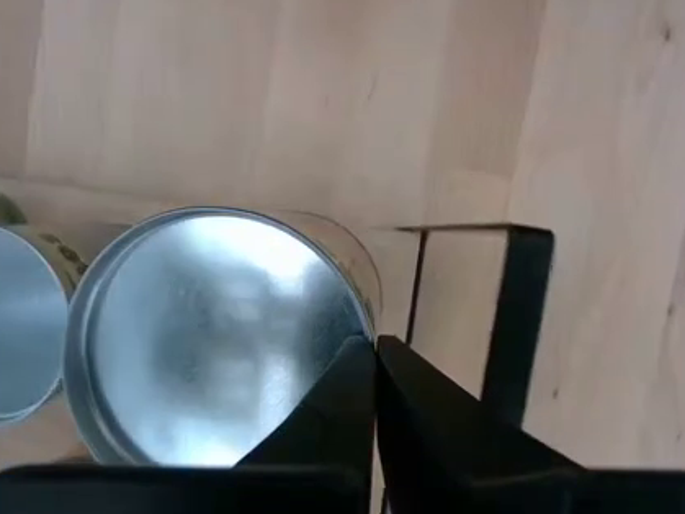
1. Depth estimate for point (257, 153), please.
0.297 m
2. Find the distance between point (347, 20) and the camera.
0.292 m
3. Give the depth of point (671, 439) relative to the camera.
0.294 m
